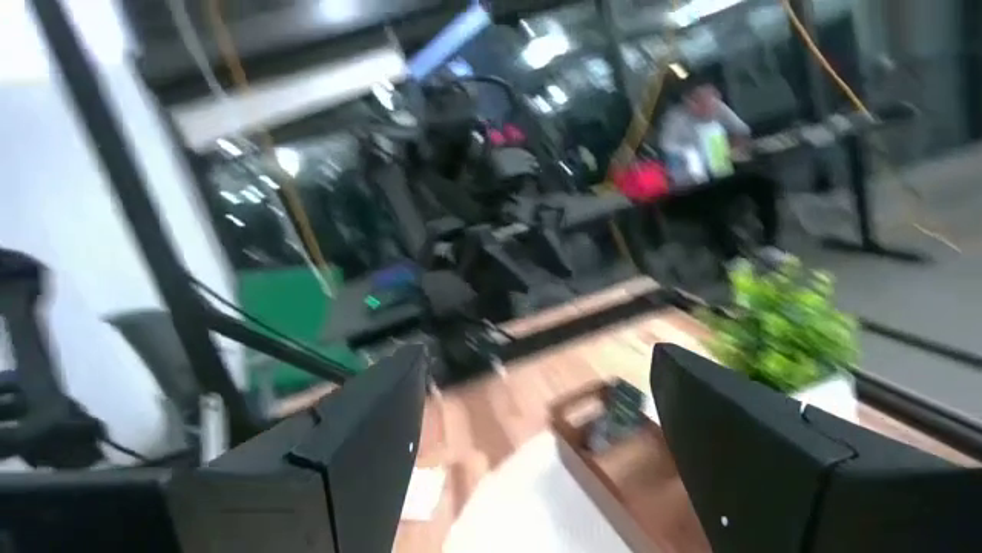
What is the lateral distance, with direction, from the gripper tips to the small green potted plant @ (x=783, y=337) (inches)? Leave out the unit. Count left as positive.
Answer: -8
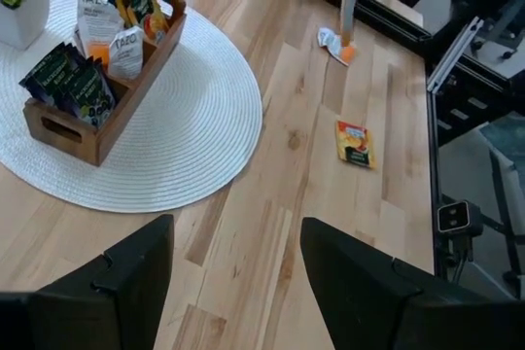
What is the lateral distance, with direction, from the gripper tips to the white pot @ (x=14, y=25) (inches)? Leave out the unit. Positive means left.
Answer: 9
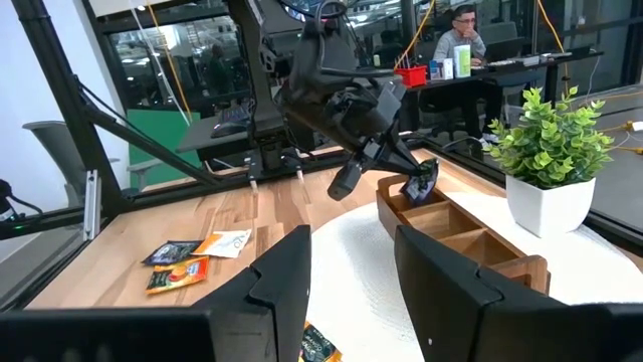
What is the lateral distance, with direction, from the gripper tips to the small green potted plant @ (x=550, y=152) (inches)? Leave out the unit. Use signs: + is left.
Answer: -9
